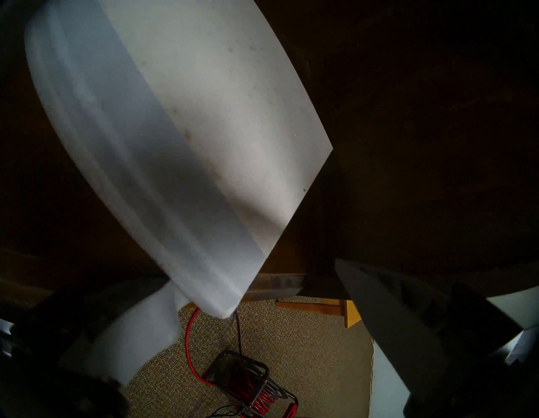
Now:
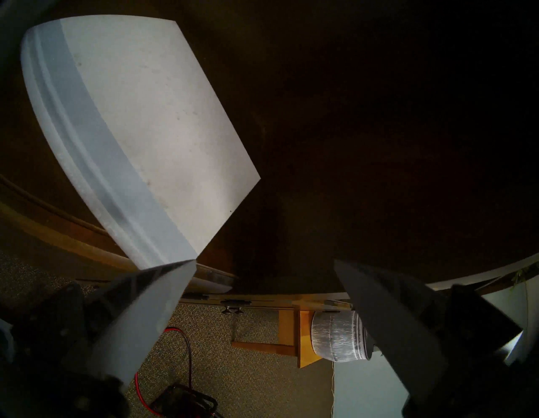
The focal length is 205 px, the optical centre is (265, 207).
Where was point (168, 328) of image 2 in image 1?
hidden
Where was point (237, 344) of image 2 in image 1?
[281, 304]
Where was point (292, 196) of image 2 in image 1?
[374, 153]
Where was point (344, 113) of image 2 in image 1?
[425, 33]
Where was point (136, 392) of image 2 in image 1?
[188, 365]
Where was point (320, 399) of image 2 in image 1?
[361, 351]
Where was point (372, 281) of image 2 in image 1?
on the gripper
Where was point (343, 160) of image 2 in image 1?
[446, 96]
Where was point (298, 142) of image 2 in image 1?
[367, 74]
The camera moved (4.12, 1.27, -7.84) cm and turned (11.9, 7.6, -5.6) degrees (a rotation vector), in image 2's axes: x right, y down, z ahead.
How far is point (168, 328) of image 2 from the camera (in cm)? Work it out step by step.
Match in image 1: hidden, so can't triangulate
Depth ≈ 85.8 cm
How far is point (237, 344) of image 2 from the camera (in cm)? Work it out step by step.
Match in image 1: (281, 304)
Lens distortion: too large to triangulate
Depth ≈ 113.0 cm
